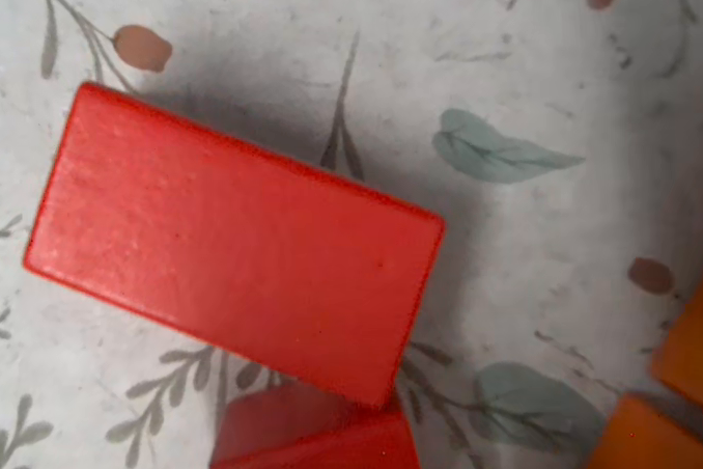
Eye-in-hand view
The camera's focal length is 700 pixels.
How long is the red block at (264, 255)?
About 0.056 meters.

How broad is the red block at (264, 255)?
About 0.027 meters.

